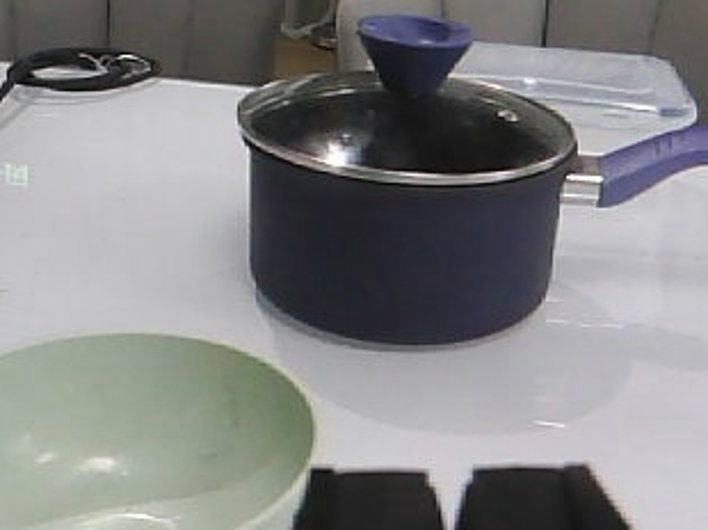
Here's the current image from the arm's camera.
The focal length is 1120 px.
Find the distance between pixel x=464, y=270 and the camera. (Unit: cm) Approx. 52.9cm.
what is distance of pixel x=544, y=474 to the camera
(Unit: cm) Approx. 11.3cm.
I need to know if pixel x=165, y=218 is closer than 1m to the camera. Yes.
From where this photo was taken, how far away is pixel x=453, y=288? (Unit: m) Approx. 0.532m.
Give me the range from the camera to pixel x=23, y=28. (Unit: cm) Approx. 160.4cm.
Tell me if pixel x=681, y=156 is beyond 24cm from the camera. Yes.
